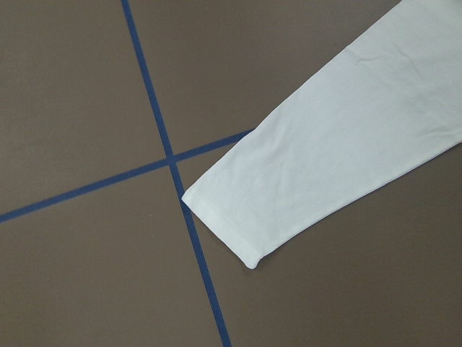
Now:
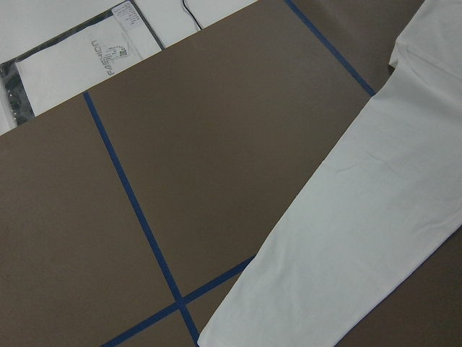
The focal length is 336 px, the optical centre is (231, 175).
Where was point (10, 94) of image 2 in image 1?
out of view
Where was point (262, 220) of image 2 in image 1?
[269, 95]
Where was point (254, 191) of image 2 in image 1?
[267, 64]
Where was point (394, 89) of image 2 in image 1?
out of view
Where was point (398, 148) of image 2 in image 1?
[429, 48]
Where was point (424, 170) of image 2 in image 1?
[449, 76]
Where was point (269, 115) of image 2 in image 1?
out of view
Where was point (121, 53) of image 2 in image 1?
out of view
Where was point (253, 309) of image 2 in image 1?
[241, 177]
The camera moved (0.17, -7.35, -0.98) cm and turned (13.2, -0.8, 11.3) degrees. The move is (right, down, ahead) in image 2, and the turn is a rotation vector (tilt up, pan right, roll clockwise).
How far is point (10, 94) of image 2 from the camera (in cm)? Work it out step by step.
Match in image 1: out of view, so can't triangulate
Depth by eye ≈ 74.4 cm
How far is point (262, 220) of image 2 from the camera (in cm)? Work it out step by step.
Match in image 1: (269, 95)
Lens distortion: small
Without the rotation = (269, 95) rotated by (-13.2, 0.8, -11.3) degrees = (264, 167)
Shift in y = 167 - 220 = -53 px
Pixels from centre = 167 - 175 = -8 px
Depth = (focal length * move down - pixels from centre * move ahead) / shift = (336 * (-7.35) - (-8) * (-0.98)) / (-53) = (-2469.6 - 7.84) / (-53) = -2477.44 / (-53) = 46.7 cm
